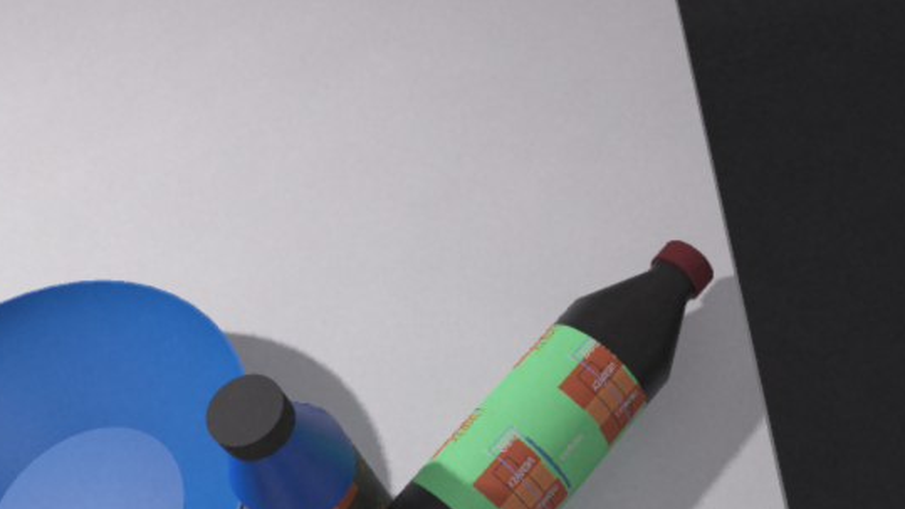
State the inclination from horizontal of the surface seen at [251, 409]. 0°
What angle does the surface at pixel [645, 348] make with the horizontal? 45°
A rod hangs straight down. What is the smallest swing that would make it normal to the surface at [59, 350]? 41°
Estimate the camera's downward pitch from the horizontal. 51°
